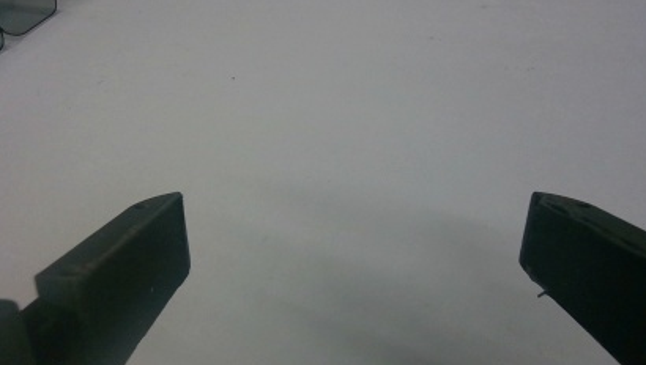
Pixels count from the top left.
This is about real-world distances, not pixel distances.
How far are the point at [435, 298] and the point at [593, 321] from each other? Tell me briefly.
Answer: Best guess: 0.06 m.
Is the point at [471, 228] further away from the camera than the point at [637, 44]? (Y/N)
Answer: N.
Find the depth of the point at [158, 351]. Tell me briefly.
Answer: Estimated at 0.13 m.
